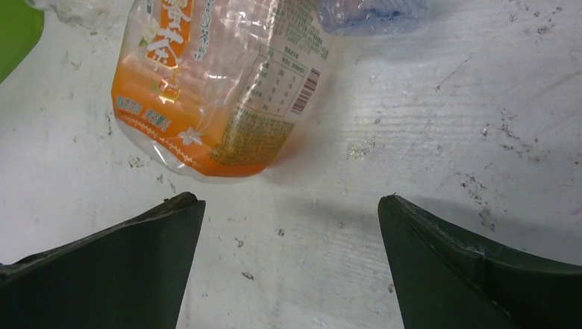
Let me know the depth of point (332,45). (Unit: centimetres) around 19.6 centimetres
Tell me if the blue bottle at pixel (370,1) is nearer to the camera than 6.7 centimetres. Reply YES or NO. NO
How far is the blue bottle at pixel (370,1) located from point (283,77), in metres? around 0.051 metres
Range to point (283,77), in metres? around 0.159 metres
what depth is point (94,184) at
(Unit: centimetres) around 32.4 centimetres
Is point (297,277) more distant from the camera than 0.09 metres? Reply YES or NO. YES
